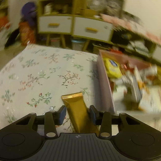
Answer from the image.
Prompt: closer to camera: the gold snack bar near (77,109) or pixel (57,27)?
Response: That would be the gold snack bar near (77,109).

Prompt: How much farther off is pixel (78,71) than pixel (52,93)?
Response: Pixel (78,71) sits 0.06 m further back.

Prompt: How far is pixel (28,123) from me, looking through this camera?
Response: The camera is 0.07 m from pixel (28,123).

